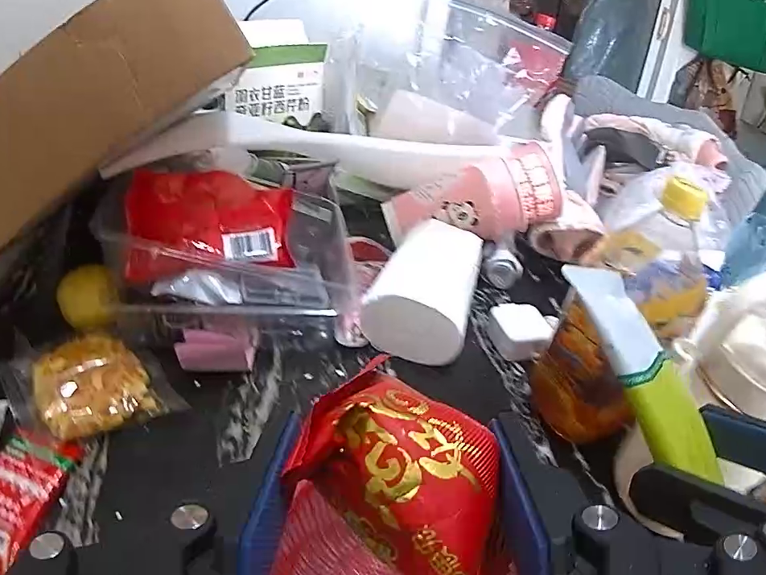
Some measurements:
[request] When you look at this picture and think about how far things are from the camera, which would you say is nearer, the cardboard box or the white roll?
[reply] The cardboard box
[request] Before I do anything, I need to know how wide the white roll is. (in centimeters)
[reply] 7.7cm
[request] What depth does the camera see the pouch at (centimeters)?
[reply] 13.6cm
